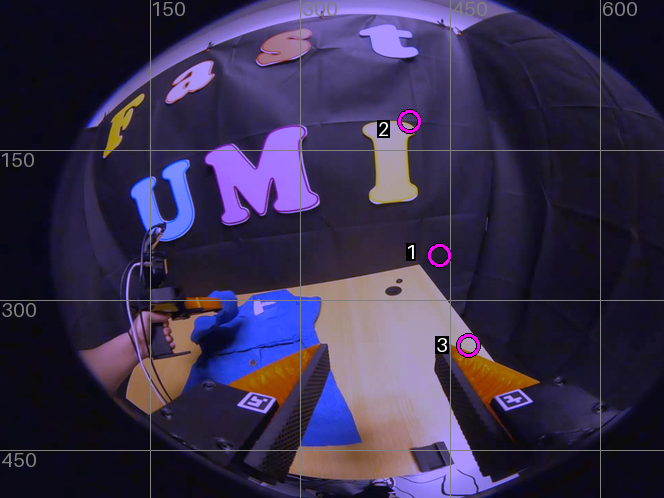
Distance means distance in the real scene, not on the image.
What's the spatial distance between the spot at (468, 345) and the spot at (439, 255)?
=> Around 49.0 centimetres.
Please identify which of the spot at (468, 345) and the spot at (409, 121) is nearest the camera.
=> The spot at (468, 345) sits closer.
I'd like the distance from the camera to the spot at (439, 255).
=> Close to 79.9 centimetres.
